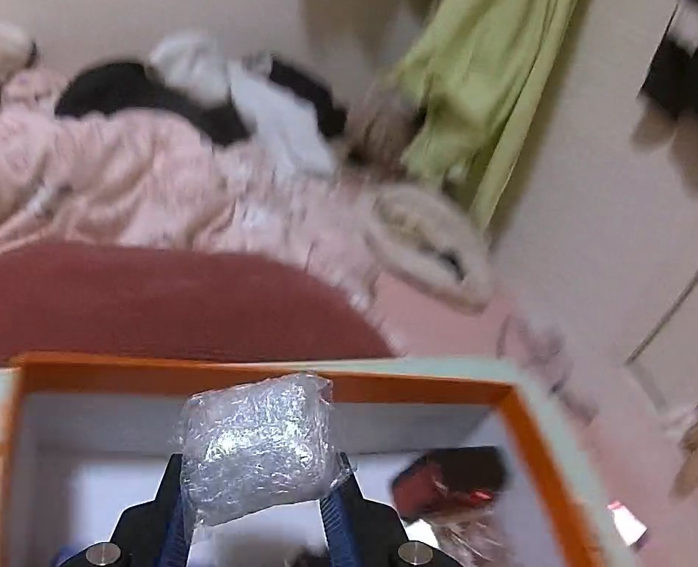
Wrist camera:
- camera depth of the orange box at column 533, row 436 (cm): 21
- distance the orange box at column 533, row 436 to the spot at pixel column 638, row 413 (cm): 70
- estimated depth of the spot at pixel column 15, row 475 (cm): 10
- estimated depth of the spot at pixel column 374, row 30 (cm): 120
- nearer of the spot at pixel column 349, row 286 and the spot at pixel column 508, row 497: spot at pixel column 508, row 497
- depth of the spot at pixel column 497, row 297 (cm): 96
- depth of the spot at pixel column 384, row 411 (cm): 20
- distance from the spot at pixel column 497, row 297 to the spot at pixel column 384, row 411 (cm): 82
